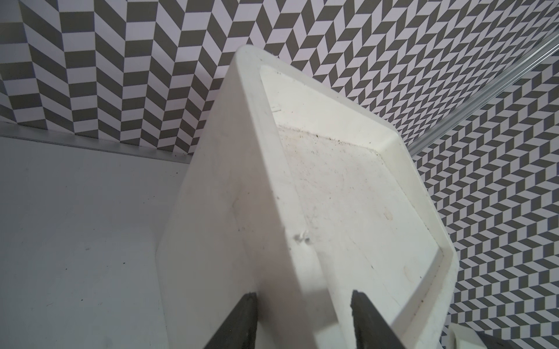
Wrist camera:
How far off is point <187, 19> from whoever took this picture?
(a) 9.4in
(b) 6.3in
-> a
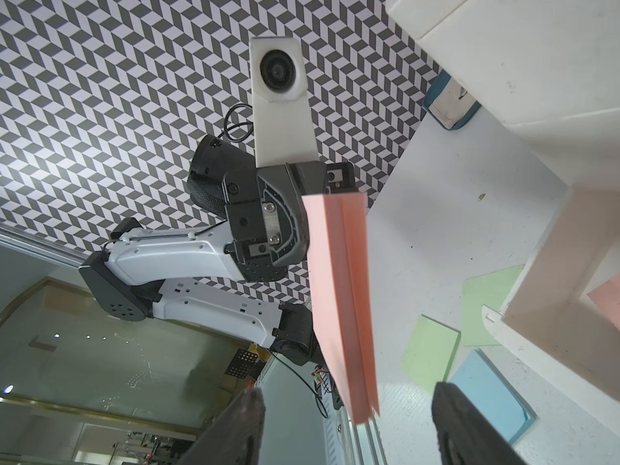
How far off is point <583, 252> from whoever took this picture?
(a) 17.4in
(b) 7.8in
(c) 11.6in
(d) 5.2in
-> b
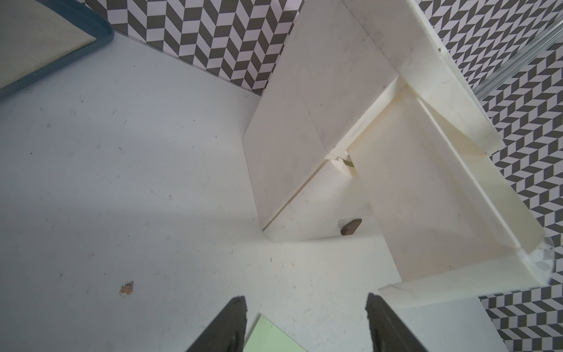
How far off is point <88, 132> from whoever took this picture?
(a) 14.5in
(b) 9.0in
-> b
